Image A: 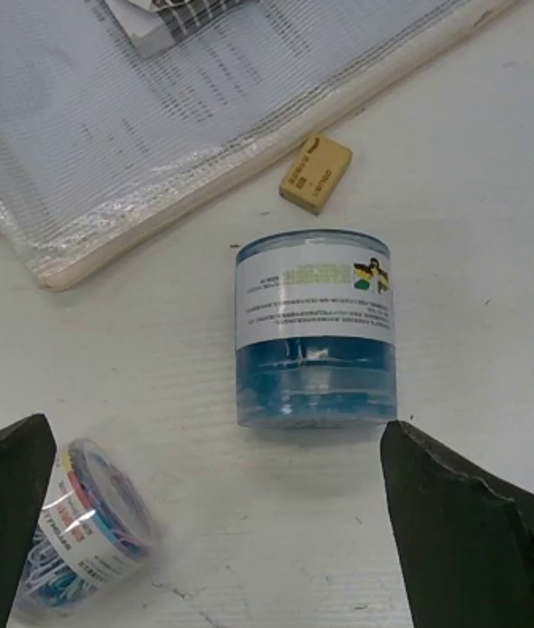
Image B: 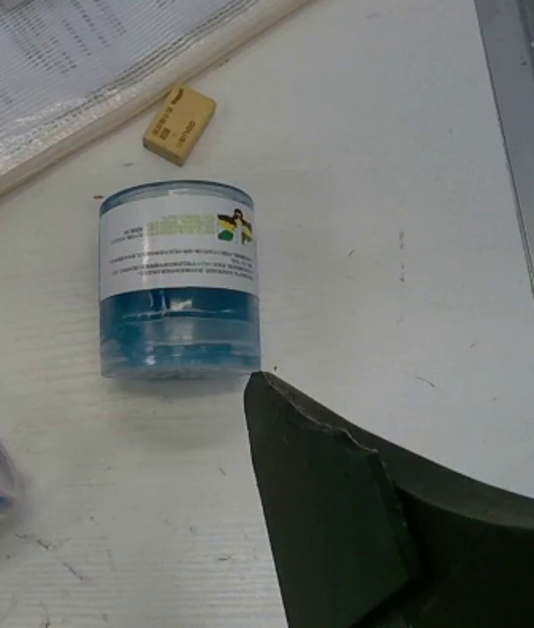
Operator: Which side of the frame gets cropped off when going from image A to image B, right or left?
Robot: left
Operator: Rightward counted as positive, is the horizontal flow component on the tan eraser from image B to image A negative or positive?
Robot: positive
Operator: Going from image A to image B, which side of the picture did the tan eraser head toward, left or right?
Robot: left
